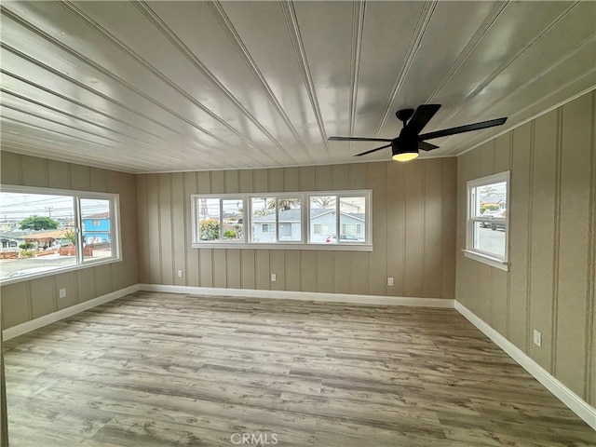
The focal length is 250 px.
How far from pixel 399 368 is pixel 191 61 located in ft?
10.3

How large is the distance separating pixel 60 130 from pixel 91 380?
2524 mm

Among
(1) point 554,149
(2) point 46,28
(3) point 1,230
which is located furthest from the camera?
(3) point 1,230

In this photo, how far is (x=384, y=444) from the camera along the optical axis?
1736mm

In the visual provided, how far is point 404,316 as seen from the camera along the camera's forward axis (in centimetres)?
382

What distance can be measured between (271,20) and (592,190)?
8.33ft

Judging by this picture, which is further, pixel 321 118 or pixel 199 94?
pixel 321 118

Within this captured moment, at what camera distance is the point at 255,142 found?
3.08 metres

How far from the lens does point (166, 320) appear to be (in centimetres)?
374

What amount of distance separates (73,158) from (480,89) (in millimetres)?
5191

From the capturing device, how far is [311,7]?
1.09 m

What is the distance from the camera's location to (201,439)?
179 centimetres

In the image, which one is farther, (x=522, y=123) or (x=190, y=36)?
(x=522, y=123)

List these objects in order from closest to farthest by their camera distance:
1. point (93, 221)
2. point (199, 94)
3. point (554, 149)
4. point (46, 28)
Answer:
point (46, 28) < point (199, 94) < point (554, 149) < point (93, 221)

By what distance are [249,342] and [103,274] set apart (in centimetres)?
332

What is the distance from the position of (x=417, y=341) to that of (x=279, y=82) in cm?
322

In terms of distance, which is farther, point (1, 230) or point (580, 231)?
point (1, 230)

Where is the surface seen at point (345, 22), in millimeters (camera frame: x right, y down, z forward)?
(228, -954, 1178)

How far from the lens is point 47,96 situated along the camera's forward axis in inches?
71.7

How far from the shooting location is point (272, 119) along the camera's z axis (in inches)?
92.8

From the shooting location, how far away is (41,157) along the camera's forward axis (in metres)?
3.60

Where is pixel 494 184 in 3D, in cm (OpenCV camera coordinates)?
(250, -49, 316)

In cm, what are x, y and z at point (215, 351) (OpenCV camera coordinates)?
(-96, 150, 290)
